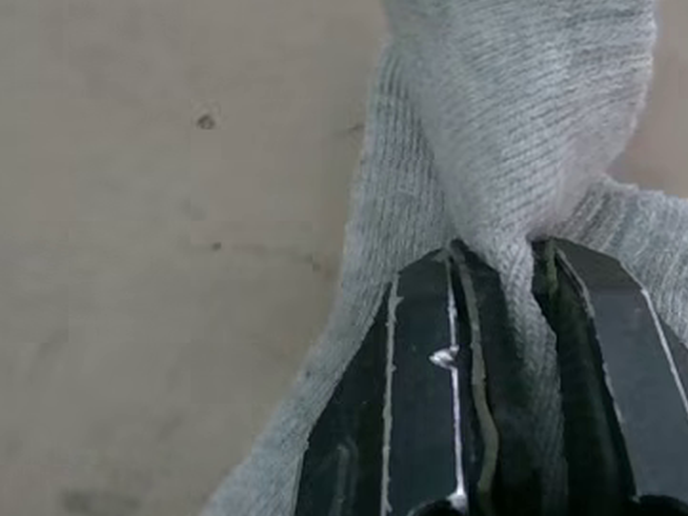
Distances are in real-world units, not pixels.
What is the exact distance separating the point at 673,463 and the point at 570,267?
33 mm

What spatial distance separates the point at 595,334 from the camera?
7.3 cm

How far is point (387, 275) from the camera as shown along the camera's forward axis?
0.098 metres

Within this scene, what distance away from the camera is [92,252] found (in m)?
0.098

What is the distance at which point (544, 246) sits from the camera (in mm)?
95

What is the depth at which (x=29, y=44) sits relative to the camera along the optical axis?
0.108m

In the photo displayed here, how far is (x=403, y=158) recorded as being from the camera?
0.330 ft

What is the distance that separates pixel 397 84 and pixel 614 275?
39mm

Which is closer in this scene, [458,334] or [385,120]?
[458,334]

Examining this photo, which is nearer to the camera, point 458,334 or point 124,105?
point 458,334

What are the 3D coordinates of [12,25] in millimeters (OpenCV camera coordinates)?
(-47, -33, 108)

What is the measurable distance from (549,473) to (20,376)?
6.1 centimetres

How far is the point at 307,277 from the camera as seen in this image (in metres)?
0.097

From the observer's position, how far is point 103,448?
9.0cm

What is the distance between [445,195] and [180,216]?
0.034m

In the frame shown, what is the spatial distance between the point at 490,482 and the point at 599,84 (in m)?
0.056

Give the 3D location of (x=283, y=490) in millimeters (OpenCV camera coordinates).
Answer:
(-7, 26, 88)

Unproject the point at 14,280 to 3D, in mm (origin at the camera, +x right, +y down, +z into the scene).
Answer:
(-40, 2, 97)

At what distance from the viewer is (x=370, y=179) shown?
0.101 m

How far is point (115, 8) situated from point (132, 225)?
3.4 cm
